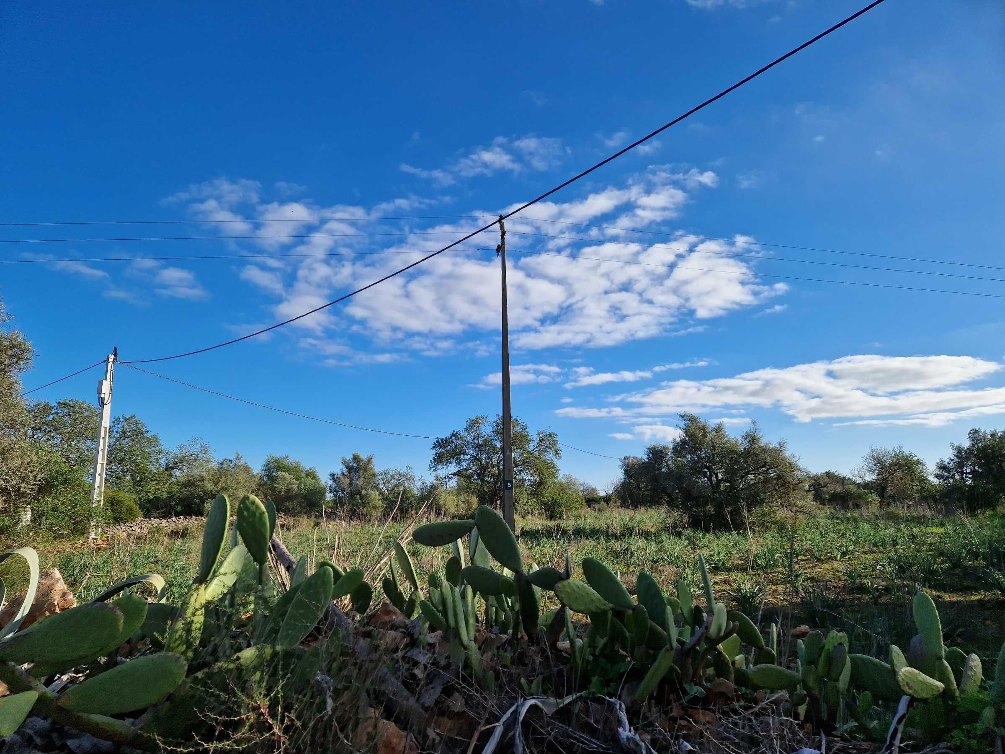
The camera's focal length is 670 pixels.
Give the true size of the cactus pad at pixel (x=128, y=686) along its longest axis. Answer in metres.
0.360
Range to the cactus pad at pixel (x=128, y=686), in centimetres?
182.9
